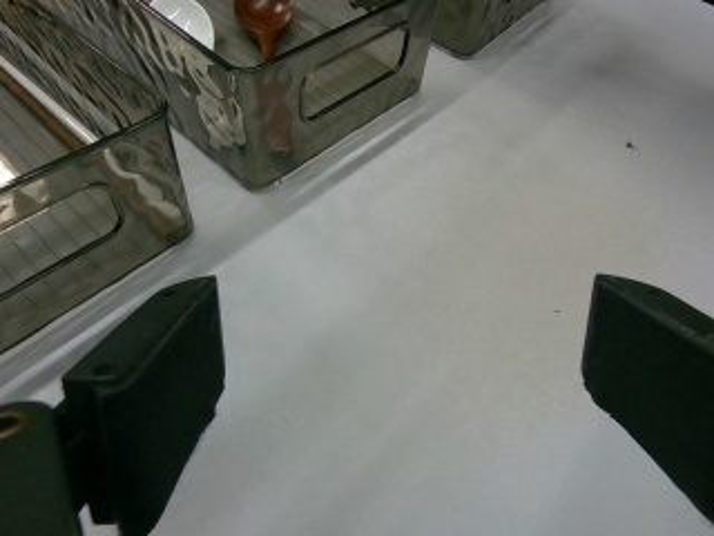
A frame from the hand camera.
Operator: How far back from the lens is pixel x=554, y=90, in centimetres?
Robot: 34.9
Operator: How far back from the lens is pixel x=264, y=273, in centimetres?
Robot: 23.9
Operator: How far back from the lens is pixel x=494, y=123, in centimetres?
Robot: 32.1
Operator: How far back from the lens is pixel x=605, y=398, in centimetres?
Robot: 9.0
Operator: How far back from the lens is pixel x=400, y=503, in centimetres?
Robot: 18.6
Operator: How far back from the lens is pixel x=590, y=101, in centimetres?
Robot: 34.5
